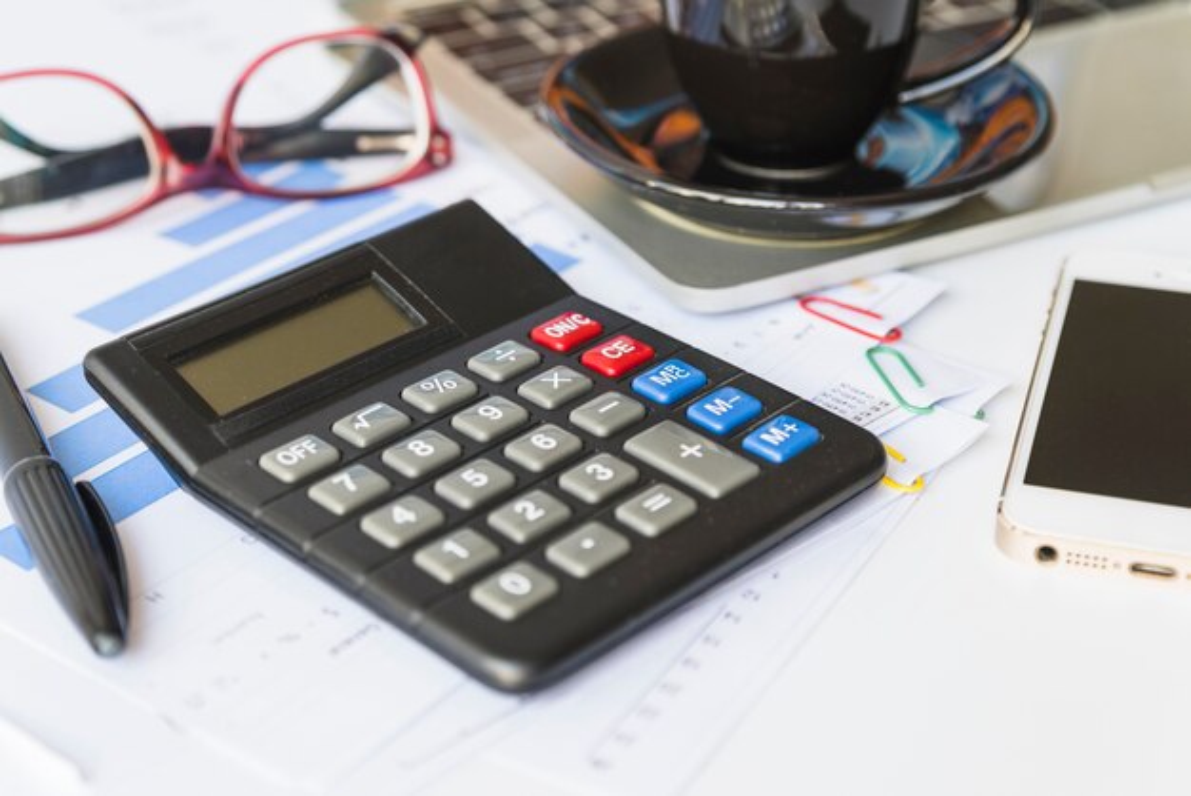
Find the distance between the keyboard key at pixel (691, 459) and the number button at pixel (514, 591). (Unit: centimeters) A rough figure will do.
5 centimetres

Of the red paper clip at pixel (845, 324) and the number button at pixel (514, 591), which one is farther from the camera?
the red paper clip

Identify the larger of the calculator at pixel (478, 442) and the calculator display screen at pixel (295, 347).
the calculator

